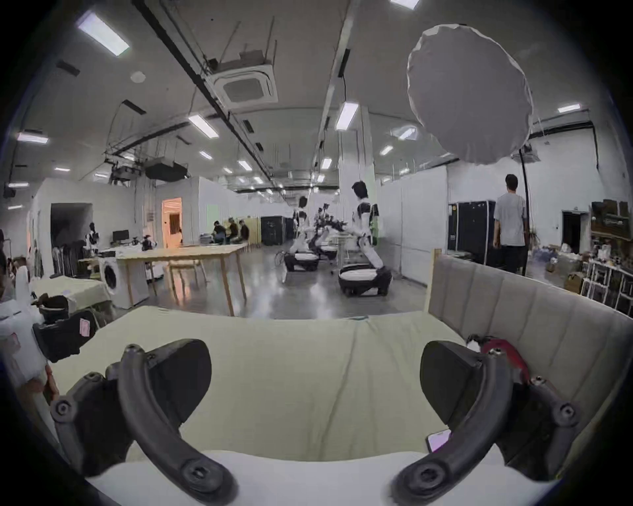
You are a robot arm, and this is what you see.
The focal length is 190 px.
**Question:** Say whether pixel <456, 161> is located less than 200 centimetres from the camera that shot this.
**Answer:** no

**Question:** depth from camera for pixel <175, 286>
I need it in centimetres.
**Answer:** 279.7 centimetres, roughly.

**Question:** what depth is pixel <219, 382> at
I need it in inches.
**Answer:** About 19.1 inches.

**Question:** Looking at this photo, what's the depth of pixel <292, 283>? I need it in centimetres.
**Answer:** 320.7 centimetres from the camera.

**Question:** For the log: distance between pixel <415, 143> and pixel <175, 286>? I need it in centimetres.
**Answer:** Somewhere around 973.5 centimetres.

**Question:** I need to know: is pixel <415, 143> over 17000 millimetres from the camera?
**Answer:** no

